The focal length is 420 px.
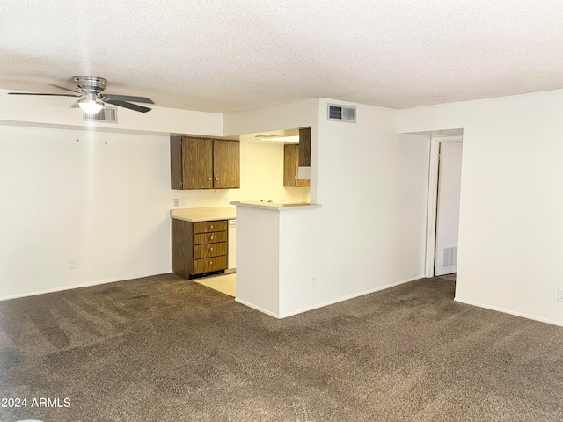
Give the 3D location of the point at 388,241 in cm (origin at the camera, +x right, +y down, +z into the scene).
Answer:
(139, 40, 543)

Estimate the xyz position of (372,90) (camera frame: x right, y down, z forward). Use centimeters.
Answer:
(90, -119, 410)

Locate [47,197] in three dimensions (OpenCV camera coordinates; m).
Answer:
(-2.86, -0.17, 5.08)

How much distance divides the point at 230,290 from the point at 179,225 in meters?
1.31

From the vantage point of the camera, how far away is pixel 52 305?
465 cm

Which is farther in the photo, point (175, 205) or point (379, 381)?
point (175, 205)

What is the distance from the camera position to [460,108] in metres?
4.77

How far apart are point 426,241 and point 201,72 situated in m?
4.07

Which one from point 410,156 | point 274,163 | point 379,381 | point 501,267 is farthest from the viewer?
point 274,163

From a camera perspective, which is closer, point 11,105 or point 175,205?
point 11,105

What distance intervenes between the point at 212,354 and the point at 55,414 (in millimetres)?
1194

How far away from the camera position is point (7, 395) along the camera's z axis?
2789 mm

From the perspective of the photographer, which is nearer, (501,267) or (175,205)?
(501,267)

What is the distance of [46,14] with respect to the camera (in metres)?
2.20

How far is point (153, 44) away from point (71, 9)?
2.02 ft

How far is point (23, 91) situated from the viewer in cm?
438

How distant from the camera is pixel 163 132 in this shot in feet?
18.0

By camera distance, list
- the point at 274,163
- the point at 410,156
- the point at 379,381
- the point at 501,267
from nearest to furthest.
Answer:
the point at 379,381, the point at 501,267, the point at 410,156, the point at 274,163

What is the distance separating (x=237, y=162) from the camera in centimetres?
641

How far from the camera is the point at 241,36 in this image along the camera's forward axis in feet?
8.21

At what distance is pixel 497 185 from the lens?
452cm

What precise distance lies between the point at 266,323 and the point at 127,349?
4.36ft

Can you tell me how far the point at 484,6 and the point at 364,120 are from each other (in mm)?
2892
